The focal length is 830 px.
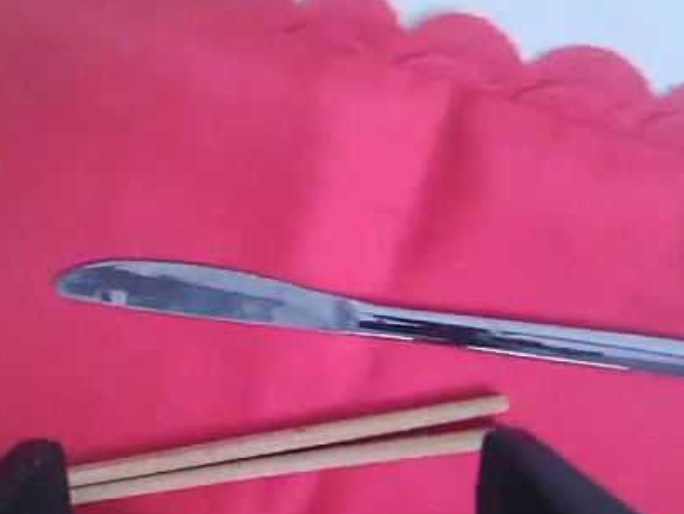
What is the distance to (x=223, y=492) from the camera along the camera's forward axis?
0.268 metres

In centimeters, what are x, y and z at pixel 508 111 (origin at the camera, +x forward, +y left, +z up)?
(25.7, -4.9, 4.4)

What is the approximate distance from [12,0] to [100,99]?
4.7 centimetres

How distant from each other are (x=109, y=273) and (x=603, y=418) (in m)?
0.160

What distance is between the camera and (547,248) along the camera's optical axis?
0.837 ft

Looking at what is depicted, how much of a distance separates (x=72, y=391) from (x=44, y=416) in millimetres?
13

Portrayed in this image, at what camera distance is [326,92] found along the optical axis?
0.868 feet

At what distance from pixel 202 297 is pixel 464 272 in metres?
0.083

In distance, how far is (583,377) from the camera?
10.03 inches

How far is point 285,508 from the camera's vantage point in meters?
0.266

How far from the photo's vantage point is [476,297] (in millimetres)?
258

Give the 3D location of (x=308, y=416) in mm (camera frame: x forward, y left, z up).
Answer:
(266, 11, -51)

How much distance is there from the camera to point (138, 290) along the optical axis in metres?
0.273

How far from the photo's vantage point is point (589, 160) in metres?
0.254

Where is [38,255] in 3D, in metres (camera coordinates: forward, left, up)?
(0.278, 0.103, 0.001)

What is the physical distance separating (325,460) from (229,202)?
0.287 feet

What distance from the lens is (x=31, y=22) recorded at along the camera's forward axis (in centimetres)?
27.8
